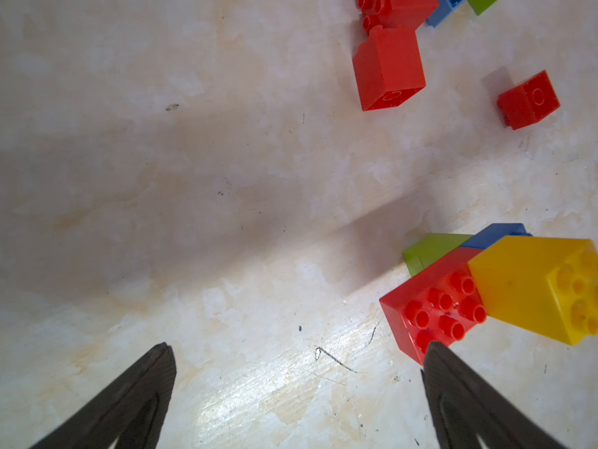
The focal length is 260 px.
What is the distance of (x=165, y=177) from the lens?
0.525 ft

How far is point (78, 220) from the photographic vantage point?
0.148 m

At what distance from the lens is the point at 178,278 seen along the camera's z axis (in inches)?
6.38

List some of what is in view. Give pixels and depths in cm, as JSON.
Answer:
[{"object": "table", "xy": [120, 169], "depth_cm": 15.3}]

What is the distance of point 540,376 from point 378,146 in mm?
236

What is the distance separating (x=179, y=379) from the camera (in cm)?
16.2

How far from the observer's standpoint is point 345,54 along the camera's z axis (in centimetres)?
19.3

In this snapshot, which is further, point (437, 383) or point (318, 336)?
point (318, 336)

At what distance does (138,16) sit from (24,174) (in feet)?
0.360

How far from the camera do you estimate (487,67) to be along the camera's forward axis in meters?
0.229

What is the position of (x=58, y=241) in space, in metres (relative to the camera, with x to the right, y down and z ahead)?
(-0.135, 0.009, 0.145)

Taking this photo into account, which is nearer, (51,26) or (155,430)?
(155,430)

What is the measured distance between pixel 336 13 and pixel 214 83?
10.7cm

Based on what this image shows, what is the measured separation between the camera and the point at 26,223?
0.141 meters

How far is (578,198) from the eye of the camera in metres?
0.256

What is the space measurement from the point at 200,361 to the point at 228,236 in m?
0.074

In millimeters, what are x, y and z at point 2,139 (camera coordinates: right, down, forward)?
(-162, -44, 138)
